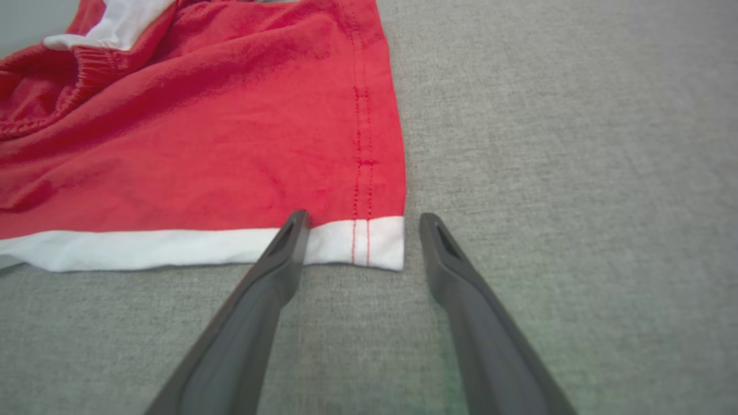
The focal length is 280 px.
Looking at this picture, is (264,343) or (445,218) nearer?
(264,343)

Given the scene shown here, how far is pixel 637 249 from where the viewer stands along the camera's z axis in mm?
84

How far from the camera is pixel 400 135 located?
117mm

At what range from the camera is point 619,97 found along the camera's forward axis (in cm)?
11.5

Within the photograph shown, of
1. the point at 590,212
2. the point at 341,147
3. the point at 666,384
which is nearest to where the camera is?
the point at 666,384

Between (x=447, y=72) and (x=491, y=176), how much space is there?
0.208 ft

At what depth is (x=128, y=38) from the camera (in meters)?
0.14

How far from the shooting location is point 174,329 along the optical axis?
9.1cm

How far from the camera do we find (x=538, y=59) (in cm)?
13.4

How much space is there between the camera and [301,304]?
0.09 meters

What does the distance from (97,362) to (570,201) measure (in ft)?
0.55

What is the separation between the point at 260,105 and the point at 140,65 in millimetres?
77

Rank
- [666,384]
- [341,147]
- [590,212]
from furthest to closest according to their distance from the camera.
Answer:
[341,147], [590,212], [666,384]

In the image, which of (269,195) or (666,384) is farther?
(269,195)

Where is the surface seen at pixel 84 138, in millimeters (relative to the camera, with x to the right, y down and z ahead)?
(-139, -33, 132)

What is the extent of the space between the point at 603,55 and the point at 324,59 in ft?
0.45

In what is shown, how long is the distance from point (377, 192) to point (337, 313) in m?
0.04

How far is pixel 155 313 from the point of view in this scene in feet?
0.31

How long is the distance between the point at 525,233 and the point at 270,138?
10.7 cm

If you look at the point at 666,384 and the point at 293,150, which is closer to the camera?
the point at 666,384

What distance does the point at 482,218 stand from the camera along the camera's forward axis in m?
0.10

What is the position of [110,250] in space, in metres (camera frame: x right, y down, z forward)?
(-0.100, 0.018, 0.106)

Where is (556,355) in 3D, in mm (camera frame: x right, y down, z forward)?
(51, 41, 74)
